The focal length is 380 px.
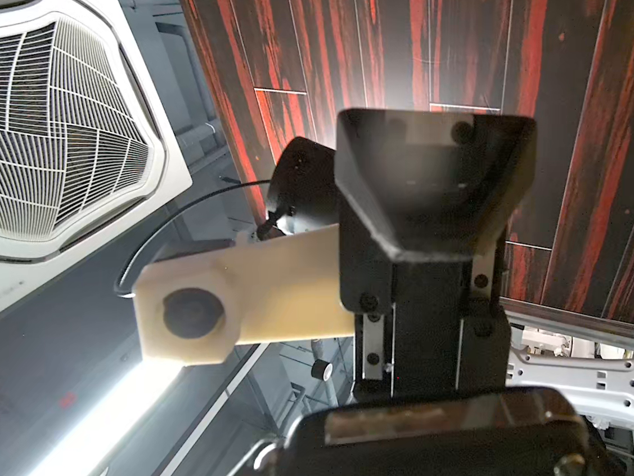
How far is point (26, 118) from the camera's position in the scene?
1753mm

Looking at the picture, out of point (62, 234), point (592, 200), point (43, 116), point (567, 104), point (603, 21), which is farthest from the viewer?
point (62, 234)

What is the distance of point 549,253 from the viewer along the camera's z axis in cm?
59.8

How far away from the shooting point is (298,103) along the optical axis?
73.2 cm

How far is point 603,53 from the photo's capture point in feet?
1.343

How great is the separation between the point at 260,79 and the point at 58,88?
1421 mm

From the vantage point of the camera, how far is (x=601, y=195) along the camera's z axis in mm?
497

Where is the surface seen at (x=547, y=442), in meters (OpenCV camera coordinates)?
(0.045, 0.038, 0.066)

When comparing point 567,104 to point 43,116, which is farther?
point 43,116

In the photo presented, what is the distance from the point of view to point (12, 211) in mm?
1791

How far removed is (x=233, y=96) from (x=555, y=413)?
0.822 m

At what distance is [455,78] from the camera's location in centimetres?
53.7

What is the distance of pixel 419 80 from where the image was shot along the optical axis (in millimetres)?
573

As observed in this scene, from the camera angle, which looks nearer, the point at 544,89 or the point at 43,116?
the point at 544,89

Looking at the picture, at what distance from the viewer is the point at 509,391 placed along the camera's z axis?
0.075 m

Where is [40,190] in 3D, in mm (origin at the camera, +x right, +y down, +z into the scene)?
(-1058, -175, 1837)

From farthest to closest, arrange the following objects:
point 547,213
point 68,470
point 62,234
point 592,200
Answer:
point 62,234
point 68,470
point 547,213
point 592,200

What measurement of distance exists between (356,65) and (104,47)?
172.3 centimetres

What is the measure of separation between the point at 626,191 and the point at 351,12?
488 mm

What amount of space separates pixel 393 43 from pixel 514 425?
23.31 inches

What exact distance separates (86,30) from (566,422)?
2.225 metres

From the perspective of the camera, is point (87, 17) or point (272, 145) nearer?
point (272, 145)

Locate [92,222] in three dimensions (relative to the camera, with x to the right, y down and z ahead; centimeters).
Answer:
(-97.5, -6.3, 202.9)
